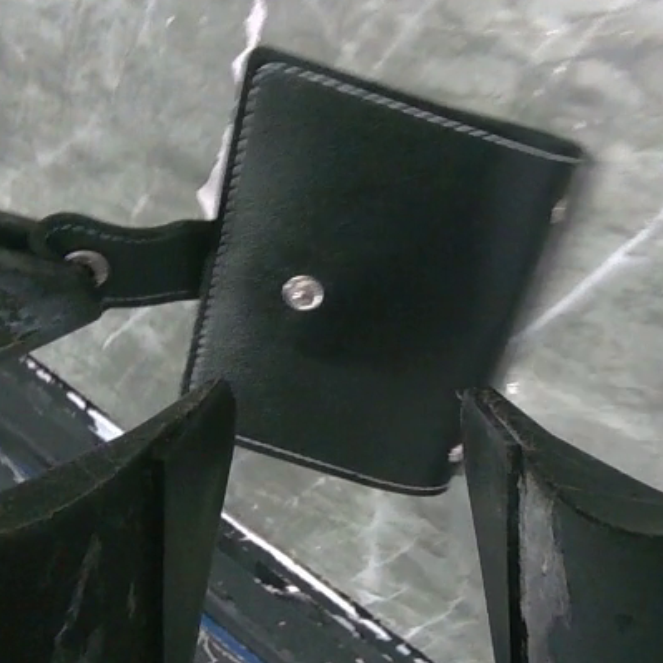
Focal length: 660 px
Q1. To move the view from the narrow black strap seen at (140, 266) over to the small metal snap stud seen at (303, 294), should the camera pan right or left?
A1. right

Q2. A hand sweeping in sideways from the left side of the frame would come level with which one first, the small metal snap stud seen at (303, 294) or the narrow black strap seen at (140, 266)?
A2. the narrow black strap

